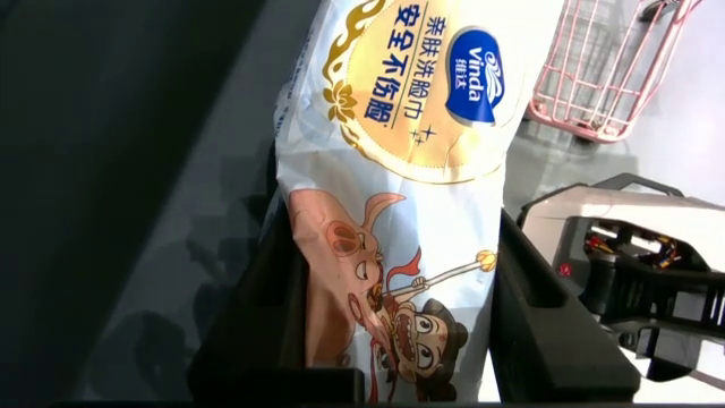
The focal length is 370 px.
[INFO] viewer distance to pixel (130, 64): 8.8 in
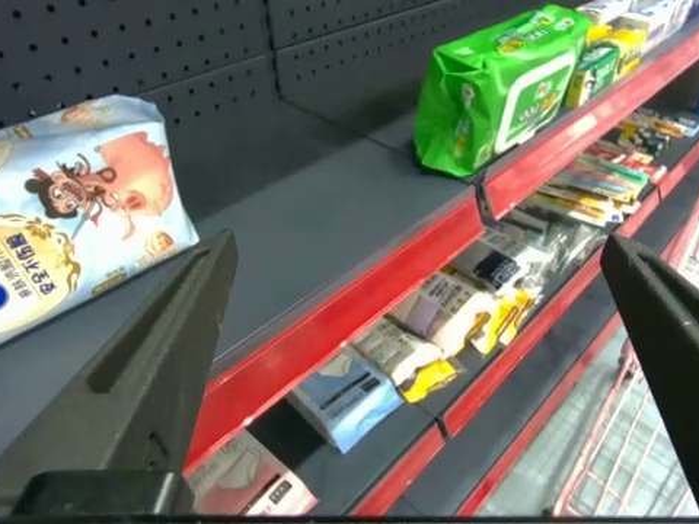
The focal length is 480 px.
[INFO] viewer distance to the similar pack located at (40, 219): 12.0 in
